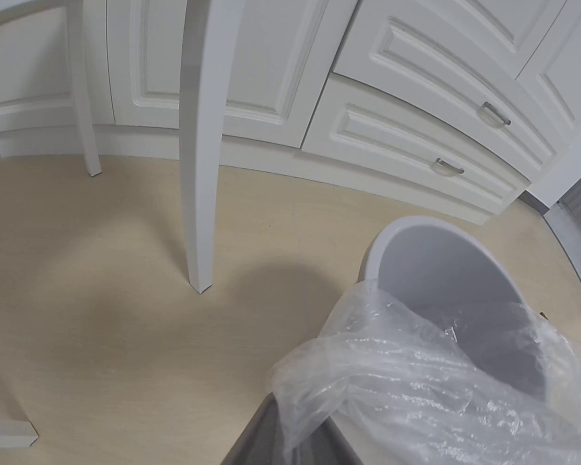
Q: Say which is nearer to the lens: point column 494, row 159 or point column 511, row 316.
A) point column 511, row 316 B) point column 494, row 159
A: A)
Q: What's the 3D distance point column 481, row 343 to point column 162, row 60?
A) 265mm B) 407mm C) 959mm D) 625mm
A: D)
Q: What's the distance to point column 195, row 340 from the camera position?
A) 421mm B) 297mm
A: B)
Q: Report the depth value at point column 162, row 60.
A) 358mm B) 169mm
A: A)
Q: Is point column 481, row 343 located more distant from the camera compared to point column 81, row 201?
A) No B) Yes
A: A)
